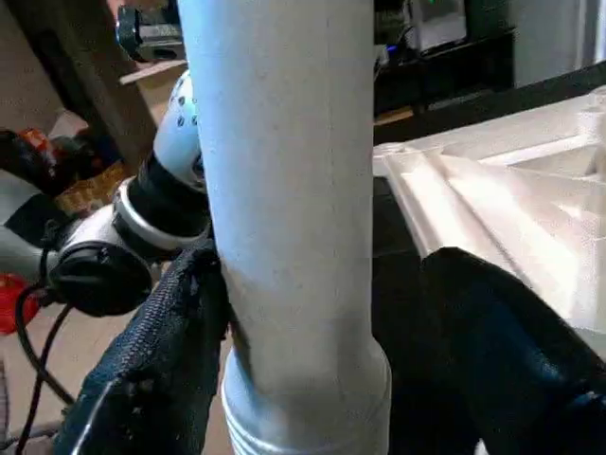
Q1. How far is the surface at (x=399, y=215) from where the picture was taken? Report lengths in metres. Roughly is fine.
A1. Close to 0.46 m.

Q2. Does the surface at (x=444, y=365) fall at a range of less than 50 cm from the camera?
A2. yes

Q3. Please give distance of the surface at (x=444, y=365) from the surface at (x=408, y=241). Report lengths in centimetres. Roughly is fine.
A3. My estimate is 17 cm.

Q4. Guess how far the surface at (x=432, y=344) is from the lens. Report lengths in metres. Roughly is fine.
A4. Approximately 0.28 m.

